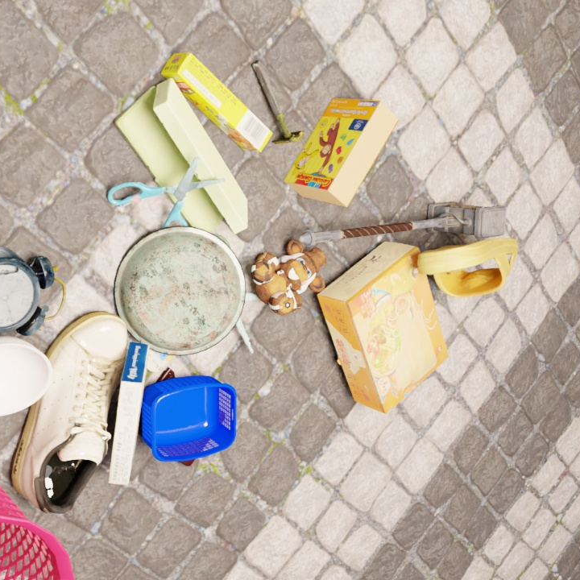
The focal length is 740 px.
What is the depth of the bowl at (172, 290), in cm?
86.3
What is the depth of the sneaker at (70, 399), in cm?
83.7
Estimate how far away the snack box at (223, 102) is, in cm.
85.8
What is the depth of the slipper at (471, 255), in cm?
103.0
